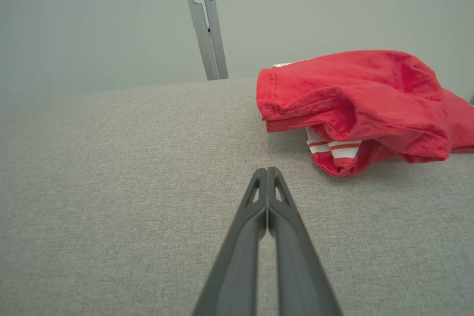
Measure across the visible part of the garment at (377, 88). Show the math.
True span ≈ 11.6 cm
Endpoints: (371, 50), (390, 159)
Span in the image = √((390 - 371)² + (159 - 50)²) = 111 px
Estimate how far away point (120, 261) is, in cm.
16.1
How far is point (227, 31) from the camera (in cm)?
65.2
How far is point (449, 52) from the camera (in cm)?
69.6
